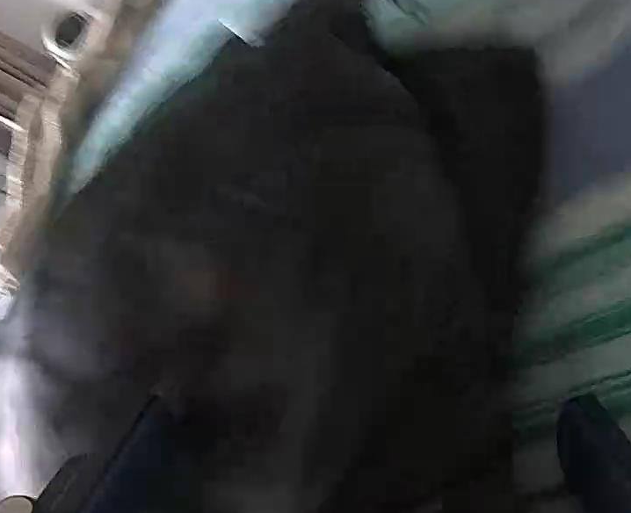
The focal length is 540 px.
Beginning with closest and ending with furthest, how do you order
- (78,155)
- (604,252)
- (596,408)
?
(596,408) < (604,252) < (78,155)

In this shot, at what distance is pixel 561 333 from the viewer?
0.13 m

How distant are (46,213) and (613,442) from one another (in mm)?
814

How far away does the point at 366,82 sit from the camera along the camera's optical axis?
0.477 feet

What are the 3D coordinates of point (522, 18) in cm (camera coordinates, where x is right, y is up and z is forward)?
(8.2, 9.6, 19.2)

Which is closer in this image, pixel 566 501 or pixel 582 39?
pixel 566 501

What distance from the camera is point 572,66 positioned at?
0.533ft

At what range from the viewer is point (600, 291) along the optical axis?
0.12 meters

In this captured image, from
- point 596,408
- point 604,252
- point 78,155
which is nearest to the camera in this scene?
point 596,408

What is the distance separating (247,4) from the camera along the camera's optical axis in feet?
1.58

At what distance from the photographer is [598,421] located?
95 millimetres

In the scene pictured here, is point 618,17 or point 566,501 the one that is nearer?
point 566,501

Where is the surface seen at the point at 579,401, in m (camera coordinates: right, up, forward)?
(0.056, -0.032, 0.104)

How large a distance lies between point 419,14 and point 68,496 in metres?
0.25

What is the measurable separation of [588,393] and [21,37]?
2.70 metres

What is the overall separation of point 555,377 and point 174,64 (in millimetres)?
561

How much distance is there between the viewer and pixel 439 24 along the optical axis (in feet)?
0.76

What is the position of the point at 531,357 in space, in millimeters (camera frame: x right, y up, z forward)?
(56, -27, 132)

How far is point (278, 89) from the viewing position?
14.8 cm

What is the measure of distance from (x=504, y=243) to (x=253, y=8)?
1.322ft

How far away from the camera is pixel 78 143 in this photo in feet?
2.70

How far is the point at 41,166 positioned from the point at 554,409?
33.23 inches

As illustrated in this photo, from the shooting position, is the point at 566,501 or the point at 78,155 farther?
the point at 78,155
